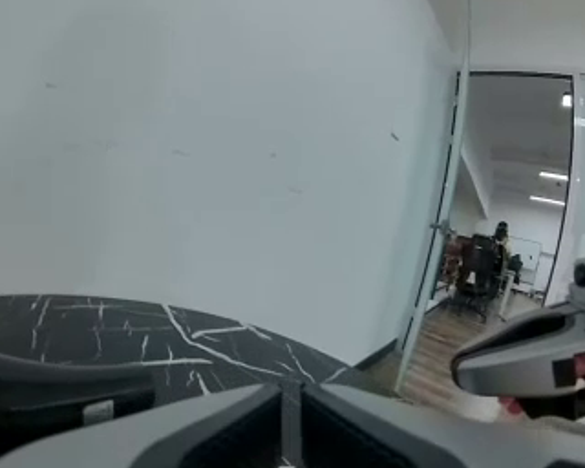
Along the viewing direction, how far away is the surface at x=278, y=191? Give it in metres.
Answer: 0.778 metres.
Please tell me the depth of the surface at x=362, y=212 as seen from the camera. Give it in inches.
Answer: 45.4 inches.
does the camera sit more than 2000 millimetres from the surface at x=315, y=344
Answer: No.
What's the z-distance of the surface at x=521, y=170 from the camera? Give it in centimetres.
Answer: 316.7 centimetres.
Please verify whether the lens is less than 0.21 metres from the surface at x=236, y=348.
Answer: No.
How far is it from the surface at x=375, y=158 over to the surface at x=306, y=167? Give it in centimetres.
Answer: 45.9 centimetres.
